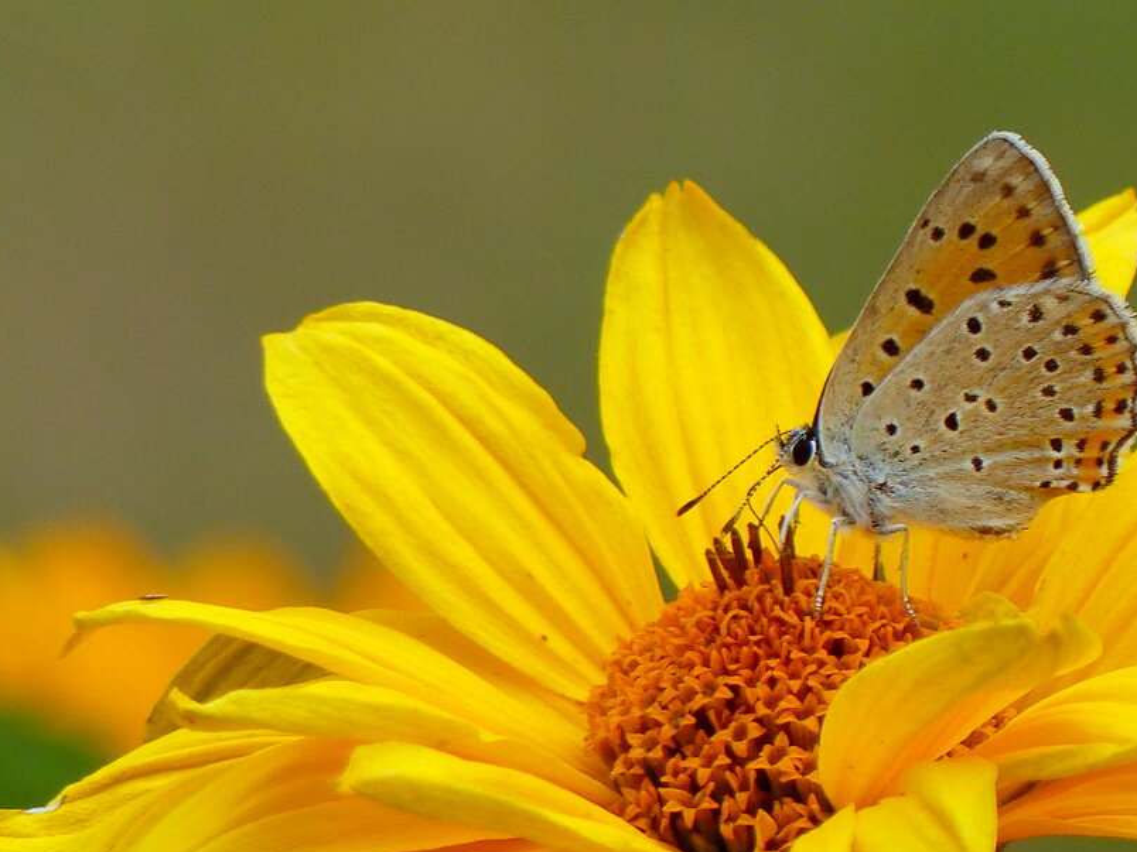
The distance from the camera to the butterfly near column 975, row 370 comes out to 12.6cm.
